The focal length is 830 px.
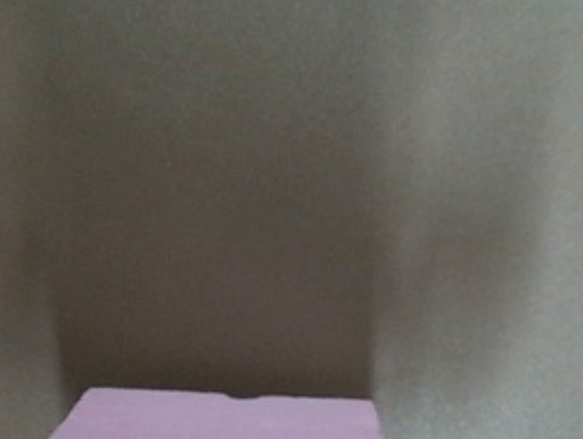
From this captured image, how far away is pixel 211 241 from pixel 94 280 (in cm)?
2.8

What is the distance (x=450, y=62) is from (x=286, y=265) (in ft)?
0.175

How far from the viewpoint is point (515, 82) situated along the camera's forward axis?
170 millimetres

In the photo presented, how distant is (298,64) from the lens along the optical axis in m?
0.173

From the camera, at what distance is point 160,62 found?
17.5 cm

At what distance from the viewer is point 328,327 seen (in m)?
0.181

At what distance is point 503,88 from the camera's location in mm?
171

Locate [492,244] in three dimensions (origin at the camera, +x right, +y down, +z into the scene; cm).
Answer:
(4.2, 0.5, 17.6)

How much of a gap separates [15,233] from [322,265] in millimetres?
68

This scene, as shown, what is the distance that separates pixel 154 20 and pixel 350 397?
9.1 cm

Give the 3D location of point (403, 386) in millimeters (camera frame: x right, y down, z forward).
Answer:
(25, 37, 182)

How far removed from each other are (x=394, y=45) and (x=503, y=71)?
0.022 m

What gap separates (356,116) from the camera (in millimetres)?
174

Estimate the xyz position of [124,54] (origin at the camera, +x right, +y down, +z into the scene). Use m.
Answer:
(-0.035, -0.034, 0.175)

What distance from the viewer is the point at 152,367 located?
0.185 m

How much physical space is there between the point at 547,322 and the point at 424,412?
0.109ft

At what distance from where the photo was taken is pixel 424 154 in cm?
17.4

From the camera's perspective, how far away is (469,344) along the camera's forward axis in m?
0.179
